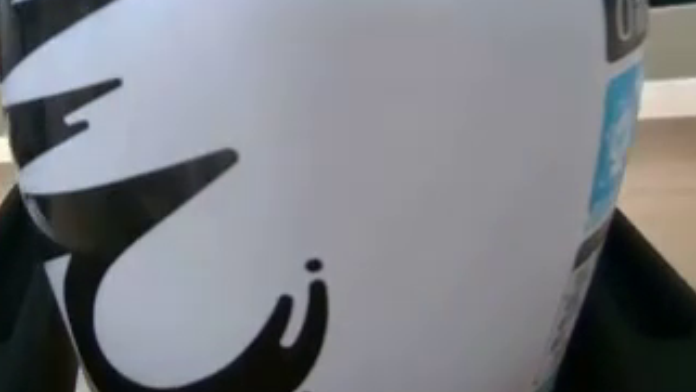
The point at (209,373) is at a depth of 0.070 metres.
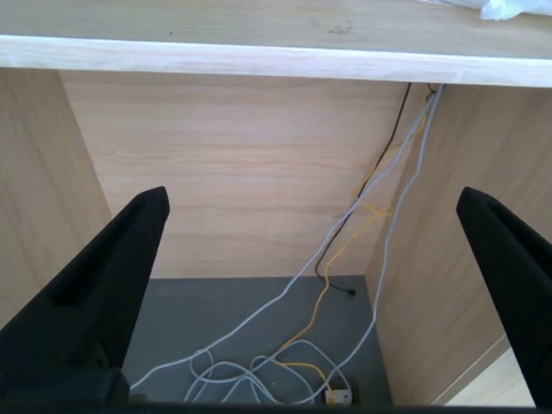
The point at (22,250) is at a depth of 0.613 metres.
